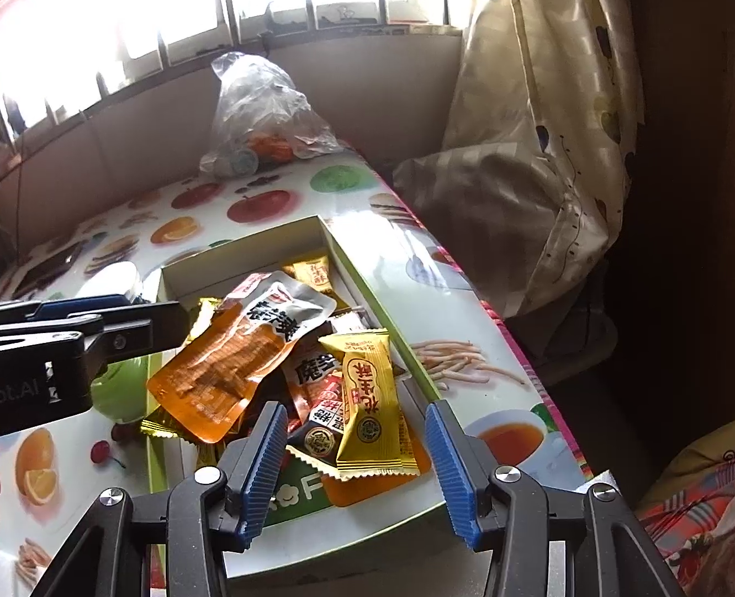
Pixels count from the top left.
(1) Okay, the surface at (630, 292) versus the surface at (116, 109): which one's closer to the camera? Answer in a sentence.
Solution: In the comparison between the surface at (630, 292) and the surface at (116, 109), the closer to the camera is the surface at (116, 109).
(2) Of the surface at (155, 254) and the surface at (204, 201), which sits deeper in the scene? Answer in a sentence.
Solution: Between the surface at (155, 254) and the surface at (204, 201), the object deeper in the scene is the surface at (204, 201).
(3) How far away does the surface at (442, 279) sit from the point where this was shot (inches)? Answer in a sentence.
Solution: Seen from the camera, the surface at (442, 279) lies at a depth of 10.2 in.
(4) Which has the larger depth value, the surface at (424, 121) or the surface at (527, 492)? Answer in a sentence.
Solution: Of the surface at (424, 121) and the surface at (527, 492), the more distant from the viewpoint is the surface at (424, 121).
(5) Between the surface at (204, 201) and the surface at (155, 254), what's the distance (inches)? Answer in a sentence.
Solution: The real-world distance between the surface at (204, 201) and the surface at (155, 254) is approximately 5.1 in.
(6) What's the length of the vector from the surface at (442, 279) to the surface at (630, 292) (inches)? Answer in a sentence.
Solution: As the crow flies, the surface at (442, 279) to the surface at (630, 292) is 24.3 in.
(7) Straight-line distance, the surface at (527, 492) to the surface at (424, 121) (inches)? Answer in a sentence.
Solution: As the crow flies, the surface at (527, 492) to the surface at (424, 121) is 27.9 in.
